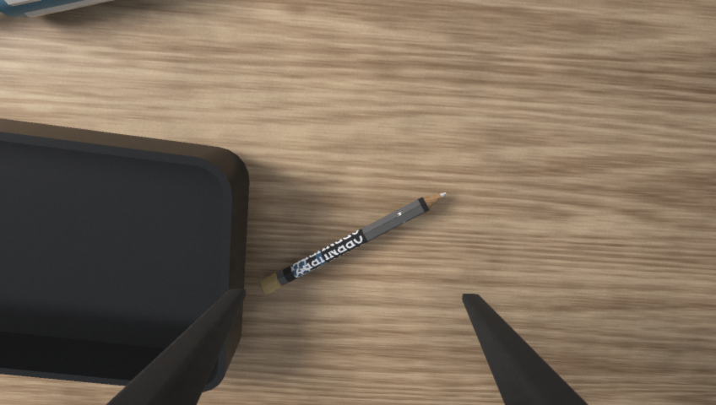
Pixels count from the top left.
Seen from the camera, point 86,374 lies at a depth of 0.201 metres.
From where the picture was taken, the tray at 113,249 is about 0.208 metres away.
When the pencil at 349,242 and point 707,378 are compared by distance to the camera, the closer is the pencil at 349,242.
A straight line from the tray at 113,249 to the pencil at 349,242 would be 0.132 metres long.
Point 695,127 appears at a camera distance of 0.195 metres.
